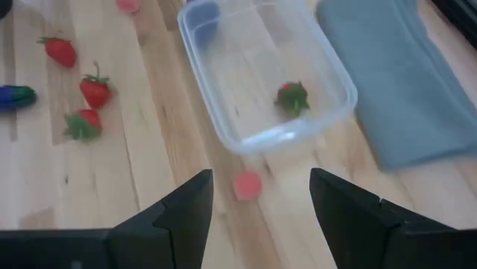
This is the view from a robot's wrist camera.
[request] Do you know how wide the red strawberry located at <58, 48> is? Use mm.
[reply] 29 mm
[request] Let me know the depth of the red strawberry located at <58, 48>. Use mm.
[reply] 316 mm
